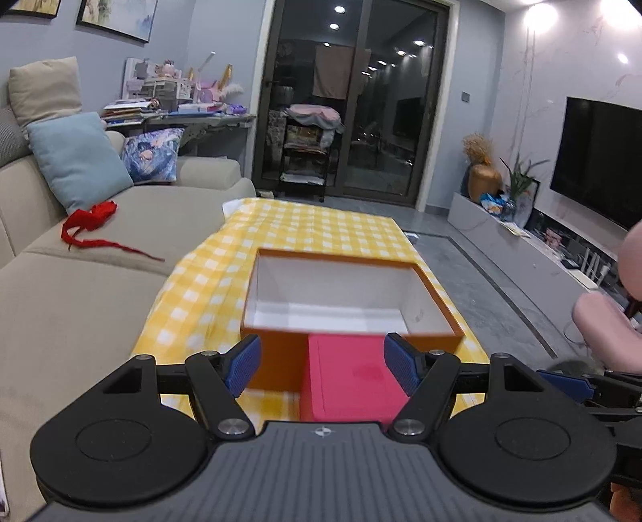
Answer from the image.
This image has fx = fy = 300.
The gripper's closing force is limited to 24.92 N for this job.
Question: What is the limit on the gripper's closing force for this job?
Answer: The closing force is limited to 24.92 N.

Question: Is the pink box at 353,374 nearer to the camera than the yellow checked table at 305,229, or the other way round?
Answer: the pink box

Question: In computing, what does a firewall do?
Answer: A firewall monitors network traffic and blocks connections that its rules do not allow.

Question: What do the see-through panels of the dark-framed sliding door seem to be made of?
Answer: Glass

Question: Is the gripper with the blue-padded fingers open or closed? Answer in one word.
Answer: Open

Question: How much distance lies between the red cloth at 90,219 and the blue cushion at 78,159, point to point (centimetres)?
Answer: 35.7 cm

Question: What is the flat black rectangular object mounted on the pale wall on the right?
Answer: It is a television.

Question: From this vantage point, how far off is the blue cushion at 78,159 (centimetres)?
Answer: 76.7 cm

